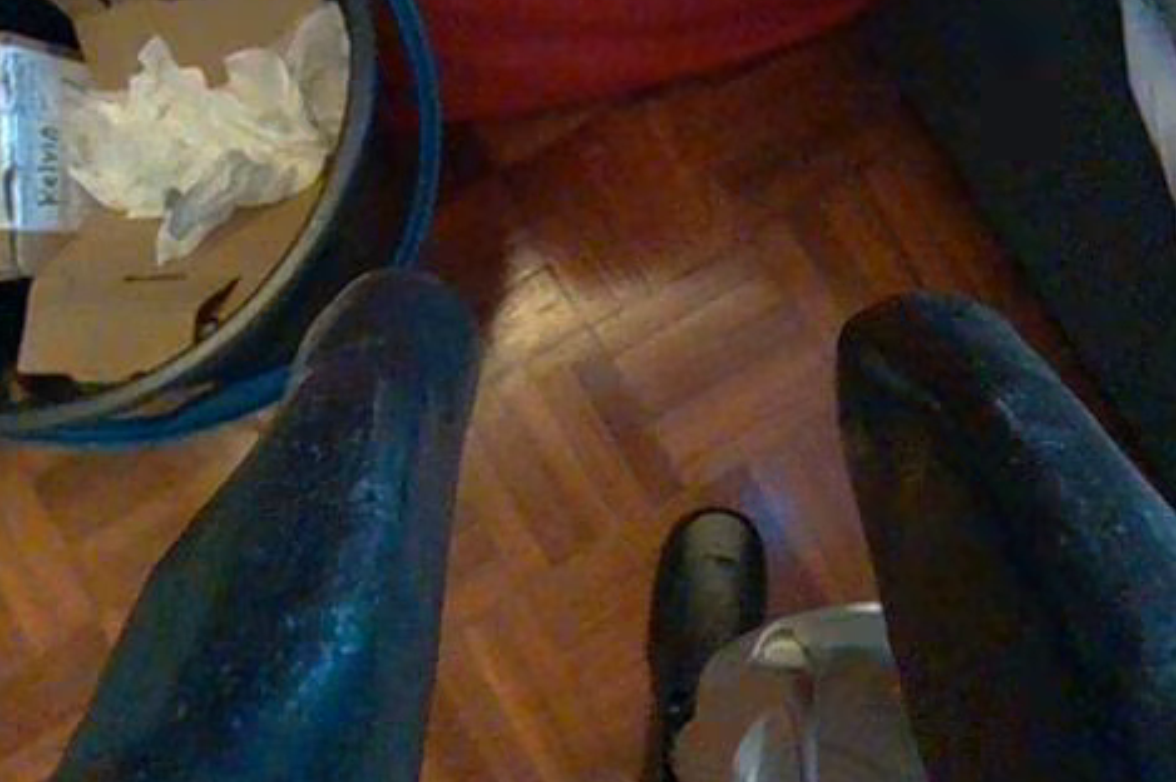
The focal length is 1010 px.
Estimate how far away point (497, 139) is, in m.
0.689
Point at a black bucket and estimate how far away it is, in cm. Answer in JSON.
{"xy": [374, 56], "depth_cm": 41.4}
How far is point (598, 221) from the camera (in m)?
0.681
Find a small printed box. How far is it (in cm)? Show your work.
Pixel: (16, 146)
Edge pixels: (20, 36), (20, 276)
Span in the image = 276 - 36 = 240 px
Physical span ≈ 12.8 cm
Depth = focal length · physical span / span in the image = 1010 · 12.8 / 240 = 53.9 cm
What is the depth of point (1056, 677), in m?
0.062
